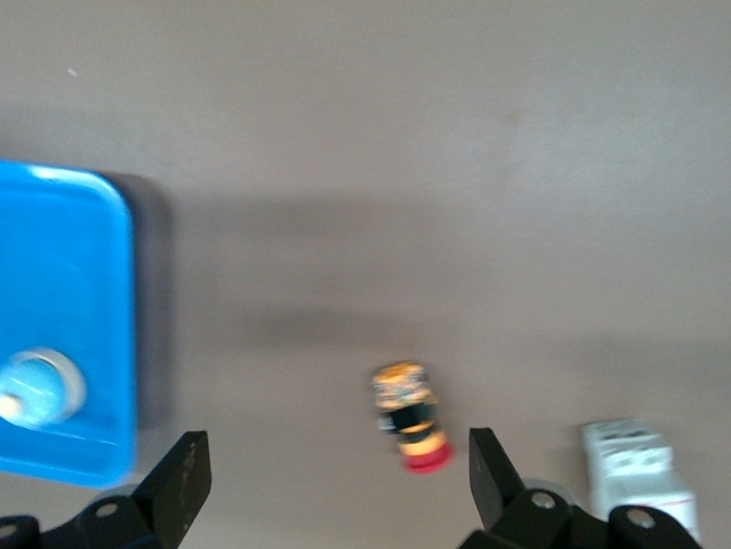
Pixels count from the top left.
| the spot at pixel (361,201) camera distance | 32.3 centimetres |
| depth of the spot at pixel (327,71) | 30.8 centimetres |
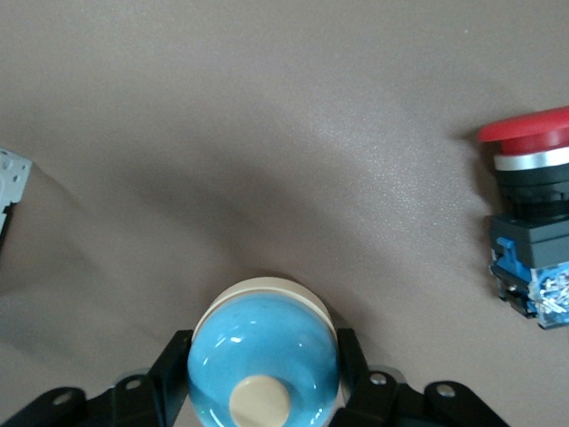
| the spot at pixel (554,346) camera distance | 15.4 centimetres |
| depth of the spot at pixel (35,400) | 10.2 centimetres |
